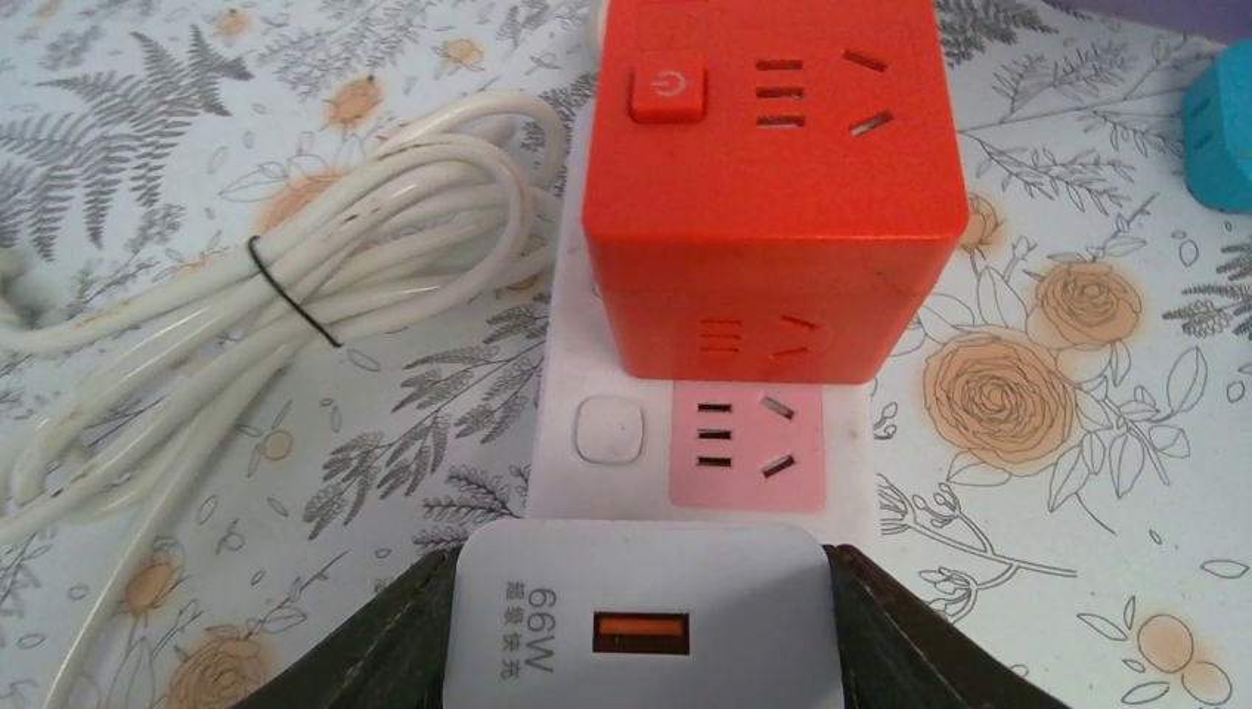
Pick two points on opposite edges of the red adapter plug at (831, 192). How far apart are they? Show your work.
True span ≈ 5.8 cm
Opposite edges: (586, 192), (964, 192)
Span in pixels = 964 − 586 = 378 px
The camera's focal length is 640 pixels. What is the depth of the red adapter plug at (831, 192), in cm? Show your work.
Depth = focal length × true span / span in pixels = 640 × 5.8 / 378 = 9.8 cm
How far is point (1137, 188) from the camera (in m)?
0.192
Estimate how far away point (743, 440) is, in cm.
14.4
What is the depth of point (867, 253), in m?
0.097
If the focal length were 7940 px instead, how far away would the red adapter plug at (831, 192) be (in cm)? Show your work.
Depth = focal length × true span / span in pixels = 7940 × 5.8 / 378 = 121.8 cm
